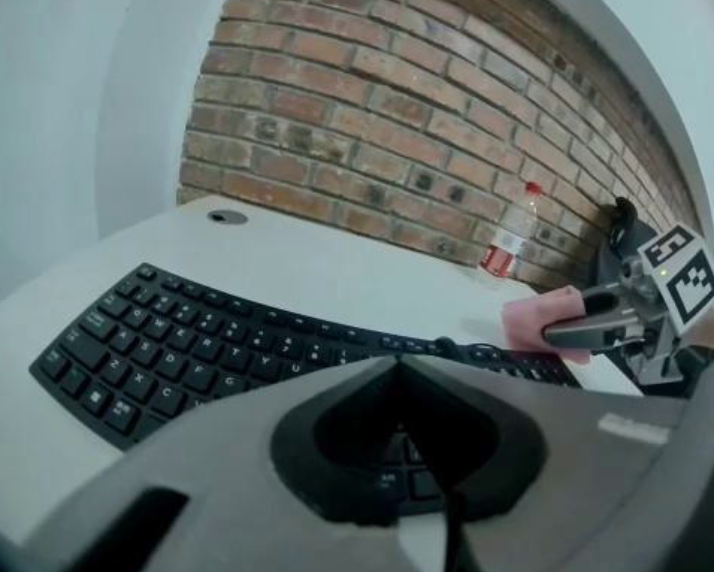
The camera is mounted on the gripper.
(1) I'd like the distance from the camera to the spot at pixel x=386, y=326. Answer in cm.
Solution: Roughly 24.2 cm.
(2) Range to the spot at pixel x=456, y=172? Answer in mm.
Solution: Roughly 391 mm.
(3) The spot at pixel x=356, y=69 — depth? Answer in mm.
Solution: Roughly 297 mm.
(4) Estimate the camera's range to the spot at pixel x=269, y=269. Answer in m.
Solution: Roughly 0.270 m.
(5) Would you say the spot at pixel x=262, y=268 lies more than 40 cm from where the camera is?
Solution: No.
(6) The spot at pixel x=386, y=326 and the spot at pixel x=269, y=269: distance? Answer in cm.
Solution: Roughly 15.2 cm.
